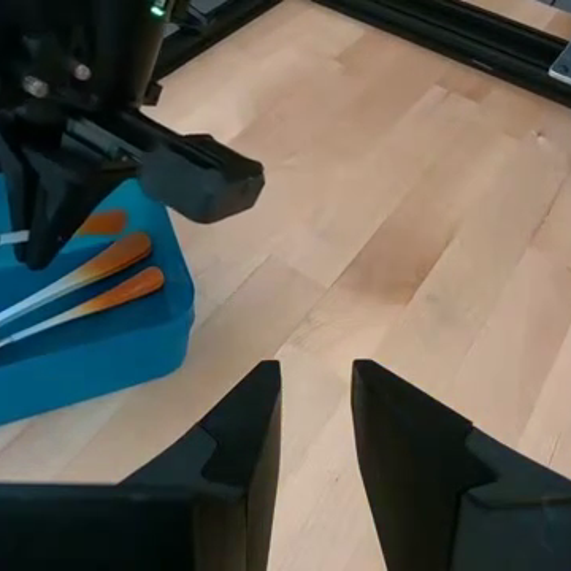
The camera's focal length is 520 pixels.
In the photo, compared with the orange handle seen at (107, 222), is the blue bin seen at (151, 343) down or up?
down

jaws left of the orange handle seen at (107, 222)?
No

In the picture, do the jaws of the gripper sit to the left or to the right of the blue bin seen at (151, 343)?
right

